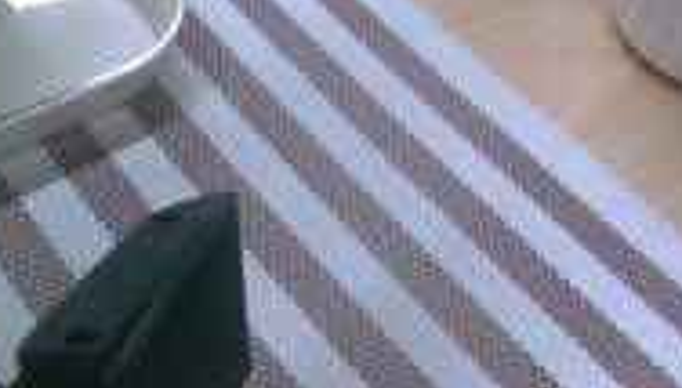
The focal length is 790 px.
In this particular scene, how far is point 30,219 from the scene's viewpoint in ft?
0.612

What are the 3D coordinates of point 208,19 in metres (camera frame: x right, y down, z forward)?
(-0.037, -0.050, 0.232)

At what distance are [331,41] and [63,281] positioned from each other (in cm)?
10.1

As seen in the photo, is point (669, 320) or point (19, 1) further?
point (19, 1)

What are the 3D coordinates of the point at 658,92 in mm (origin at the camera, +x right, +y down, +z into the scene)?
(99, -32, 236)

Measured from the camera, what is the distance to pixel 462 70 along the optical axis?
23.1 centimetres

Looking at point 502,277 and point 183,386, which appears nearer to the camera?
point 183,386

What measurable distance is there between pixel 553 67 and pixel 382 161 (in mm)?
69

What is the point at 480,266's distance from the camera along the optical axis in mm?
190

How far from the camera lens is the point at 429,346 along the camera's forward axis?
17.7 centimetres

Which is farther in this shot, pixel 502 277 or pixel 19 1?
pixel 19 1

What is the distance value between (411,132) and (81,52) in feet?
0.295

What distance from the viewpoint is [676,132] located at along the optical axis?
22.6 cm

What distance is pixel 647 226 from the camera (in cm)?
20.3

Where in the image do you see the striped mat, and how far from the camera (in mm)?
(386, 208), 198 mm

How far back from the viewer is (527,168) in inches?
8.31

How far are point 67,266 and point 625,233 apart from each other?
13.6 centimetres

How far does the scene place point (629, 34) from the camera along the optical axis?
0.239 meters
